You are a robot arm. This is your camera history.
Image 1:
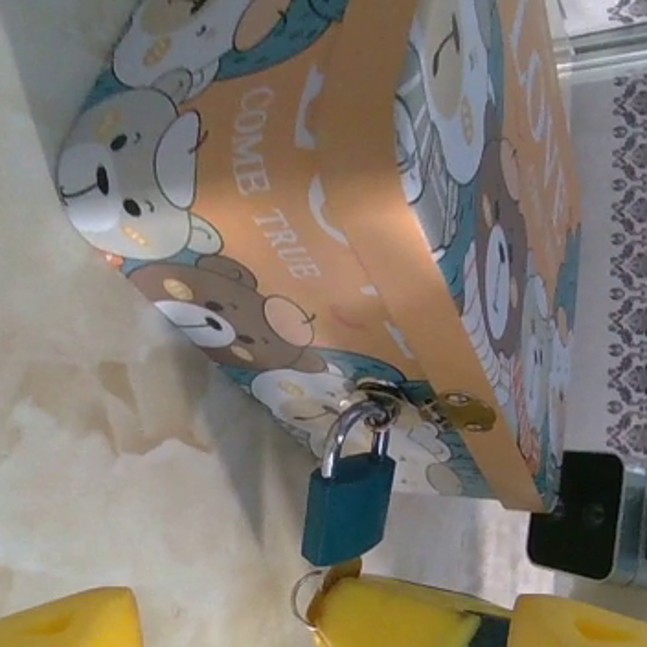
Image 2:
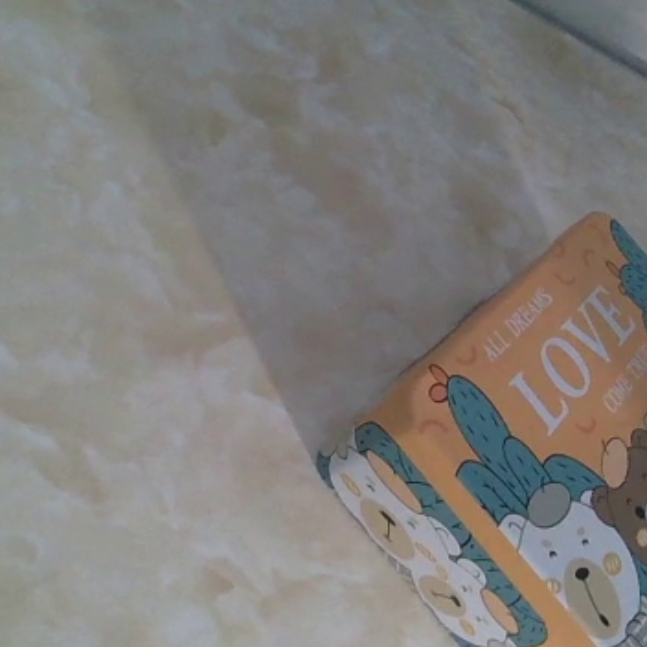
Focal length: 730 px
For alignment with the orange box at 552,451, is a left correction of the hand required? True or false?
False.

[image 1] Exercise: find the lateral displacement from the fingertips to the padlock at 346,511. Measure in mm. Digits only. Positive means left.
-6

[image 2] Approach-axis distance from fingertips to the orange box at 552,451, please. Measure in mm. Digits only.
152

